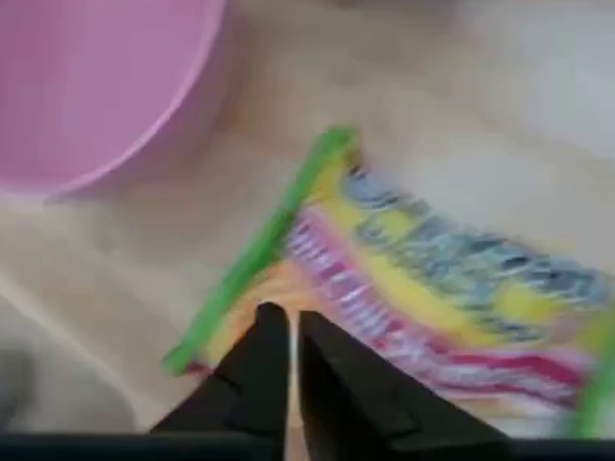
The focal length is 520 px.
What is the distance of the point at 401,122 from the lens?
0.772 feet

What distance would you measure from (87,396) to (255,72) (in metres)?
0.182

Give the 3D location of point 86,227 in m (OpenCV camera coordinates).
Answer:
(-0.118, -0.002, 0.263)

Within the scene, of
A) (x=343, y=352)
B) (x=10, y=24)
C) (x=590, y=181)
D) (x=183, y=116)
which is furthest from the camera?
(x=10, y=24)

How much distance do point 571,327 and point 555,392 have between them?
24mm

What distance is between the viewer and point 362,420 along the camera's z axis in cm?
6.5

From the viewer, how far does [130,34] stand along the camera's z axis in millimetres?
252

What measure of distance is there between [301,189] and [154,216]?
3.31 inches

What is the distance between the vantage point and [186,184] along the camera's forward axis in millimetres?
254

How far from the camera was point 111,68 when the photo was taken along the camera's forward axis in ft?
0.837

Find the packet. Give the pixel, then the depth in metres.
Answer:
(436,295), 0.182 metres

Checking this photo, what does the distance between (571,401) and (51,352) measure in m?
0.234

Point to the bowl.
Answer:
(73, 57)

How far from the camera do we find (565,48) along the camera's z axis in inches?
8.88

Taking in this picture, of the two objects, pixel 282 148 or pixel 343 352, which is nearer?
pixel 343 352

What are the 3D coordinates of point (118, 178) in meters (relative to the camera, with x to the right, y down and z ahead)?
(-0.072, -0.020, 0.189)

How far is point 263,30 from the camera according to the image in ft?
0.848

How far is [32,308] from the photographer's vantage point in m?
0.262
